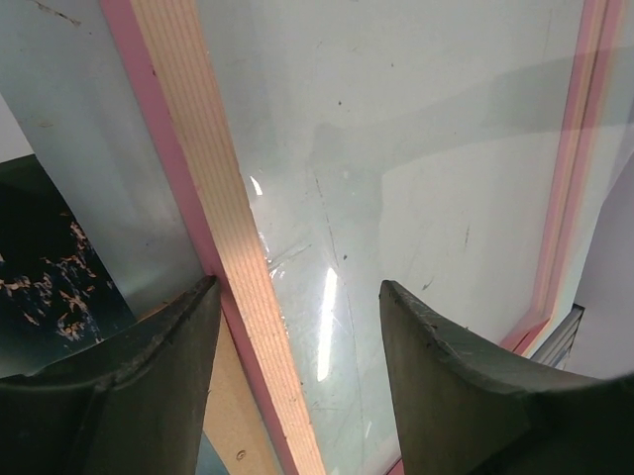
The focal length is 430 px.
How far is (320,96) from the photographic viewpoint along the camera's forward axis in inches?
6.39

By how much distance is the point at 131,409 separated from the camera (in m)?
0.065

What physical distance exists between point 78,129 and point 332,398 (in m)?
0.195

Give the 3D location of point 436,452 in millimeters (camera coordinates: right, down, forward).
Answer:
(23, 42, 83)

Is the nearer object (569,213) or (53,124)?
(53,124)

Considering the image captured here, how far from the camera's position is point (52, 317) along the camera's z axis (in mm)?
117

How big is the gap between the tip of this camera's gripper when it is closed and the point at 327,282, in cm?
5.6

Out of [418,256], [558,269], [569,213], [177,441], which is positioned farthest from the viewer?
[558,269]

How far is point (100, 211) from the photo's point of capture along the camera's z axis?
0.398ft

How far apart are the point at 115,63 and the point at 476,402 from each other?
0.115 metres

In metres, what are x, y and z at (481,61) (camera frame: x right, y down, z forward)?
(0.088, -0.094, 0.229)

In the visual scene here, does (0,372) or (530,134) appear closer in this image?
(0,372)

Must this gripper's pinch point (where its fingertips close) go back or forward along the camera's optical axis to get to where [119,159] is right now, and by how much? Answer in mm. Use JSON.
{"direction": "back", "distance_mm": 29}

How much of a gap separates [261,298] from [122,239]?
0.053 meters

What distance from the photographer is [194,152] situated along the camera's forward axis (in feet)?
0.391

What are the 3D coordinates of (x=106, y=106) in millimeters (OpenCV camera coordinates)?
(-57, -35, 113)

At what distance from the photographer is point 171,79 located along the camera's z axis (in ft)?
0.357

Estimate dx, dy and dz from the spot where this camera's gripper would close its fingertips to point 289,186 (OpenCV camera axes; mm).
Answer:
(-7, -38, 18)

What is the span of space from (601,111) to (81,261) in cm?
43.8

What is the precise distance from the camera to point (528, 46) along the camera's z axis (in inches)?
10.15

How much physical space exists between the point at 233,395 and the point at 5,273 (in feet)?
0.309

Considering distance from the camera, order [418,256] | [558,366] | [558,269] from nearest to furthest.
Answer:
[418,256] → [558,269] → [558,366]

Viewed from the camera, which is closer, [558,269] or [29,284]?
[29,284]

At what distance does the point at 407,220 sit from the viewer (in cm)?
23.4

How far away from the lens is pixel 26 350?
114 millimetres

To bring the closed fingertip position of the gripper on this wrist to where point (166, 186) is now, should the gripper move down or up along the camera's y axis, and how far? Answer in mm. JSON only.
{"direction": "up", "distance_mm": 34}
